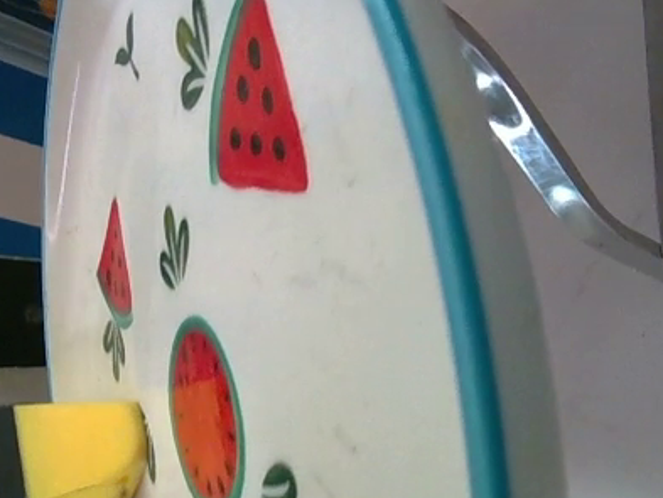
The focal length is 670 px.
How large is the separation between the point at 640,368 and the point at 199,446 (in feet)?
1.289

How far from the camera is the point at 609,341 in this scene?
1.531 feet

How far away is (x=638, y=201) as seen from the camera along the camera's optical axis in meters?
0.477

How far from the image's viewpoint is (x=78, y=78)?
17.7 centimetres

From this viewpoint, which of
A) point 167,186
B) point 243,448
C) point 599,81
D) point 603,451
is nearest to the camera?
point 243,448

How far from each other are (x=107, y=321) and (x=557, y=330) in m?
0.388

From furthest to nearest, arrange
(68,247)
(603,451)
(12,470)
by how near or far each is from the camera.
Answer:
(603,451) → (68,247) → (12,470)

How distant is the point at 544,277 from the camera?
0.517 metres

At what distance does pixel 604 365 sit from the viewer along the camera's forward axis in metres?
0.464

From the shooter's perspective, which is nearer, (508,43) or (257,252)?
(257,252)

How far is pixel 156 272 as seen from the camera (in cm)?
14.9

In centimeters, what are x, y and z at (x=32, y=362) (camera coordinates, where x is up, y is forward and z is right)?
(-4.2, 23.7, -11.2)

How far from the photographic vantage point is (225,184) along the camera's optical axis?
11.2 cm

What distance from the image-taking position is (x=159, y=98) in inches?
5.50

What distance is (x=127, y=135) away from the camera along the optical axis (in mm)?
160

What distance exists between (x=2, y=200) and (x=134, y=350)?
2.442 ft

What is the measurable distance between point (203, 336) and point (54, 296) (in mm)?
112

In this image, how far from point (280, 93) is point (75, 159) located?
0.119m

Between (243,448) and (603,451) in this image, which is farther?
(603,451)

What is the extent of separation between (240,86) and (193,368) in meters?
0.058

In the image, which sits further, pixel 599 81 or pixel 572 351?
pixel 599 81

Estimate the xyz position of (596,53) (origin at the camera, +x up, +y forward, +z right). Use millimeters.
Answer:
(149, 531, 201)

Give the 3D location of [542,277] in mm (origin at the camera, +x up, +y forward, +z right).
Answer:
(-22, 518, 159)
